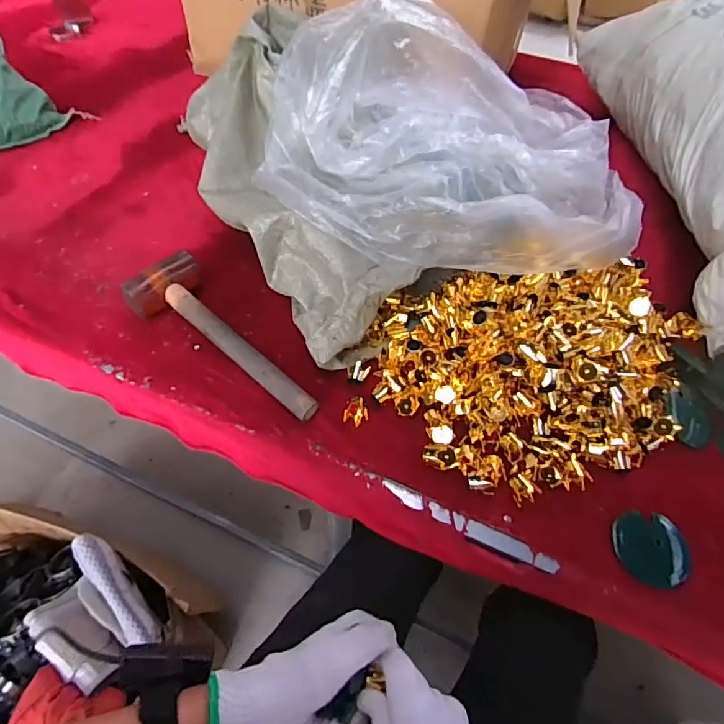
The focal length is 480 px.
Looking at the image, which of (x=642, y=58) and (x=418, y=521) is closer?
(x=418, y=521)

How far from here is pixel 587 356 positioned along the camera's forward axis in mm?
580

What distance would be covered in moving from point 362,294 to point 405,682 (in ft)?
1.298

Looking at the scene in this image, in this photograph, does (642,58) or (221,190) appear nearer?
(221,190)

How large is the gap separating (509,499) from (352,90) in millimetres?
539

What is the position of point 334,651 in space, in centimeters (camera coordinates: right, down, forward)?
(-2.2, 23.8, 39.4)

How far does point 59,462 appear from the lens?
4.242 feet

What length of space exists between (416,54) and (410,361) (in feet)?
1.224

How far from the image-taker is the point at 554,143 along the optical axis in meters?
0.715

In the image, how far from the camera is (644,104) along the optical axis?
87.7 centimetres

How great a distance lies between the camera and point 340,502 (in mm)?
557

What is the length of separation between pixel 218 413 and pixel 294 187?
1.037 ft

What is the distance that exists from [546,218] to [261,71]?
0.519 meters

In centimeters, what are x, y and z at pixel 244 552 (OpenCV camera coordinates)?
(-30.4, 49.5, 124.4)

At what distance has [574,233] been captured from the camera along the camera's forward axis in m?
0.622

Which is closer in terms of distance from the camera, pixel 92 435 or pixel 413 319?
pixel 413 319

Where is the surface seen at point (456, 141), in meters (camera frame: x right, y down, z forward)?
(0.127, -0.296, 0.644)

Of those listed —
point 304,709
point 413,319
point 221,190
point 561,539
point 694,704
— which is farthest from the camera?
point 694,704

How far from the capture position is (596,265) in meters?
0.664

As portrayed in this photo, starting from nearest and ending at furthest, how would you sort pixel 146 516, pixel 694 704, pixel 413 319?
pixel 413 319 < pixel 694 704 < pixel 146 516

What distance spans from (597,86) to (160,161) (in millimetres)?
921

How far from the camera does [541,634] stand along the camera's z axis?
59.4 centimetres

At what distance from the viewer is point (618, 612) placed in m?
0.484
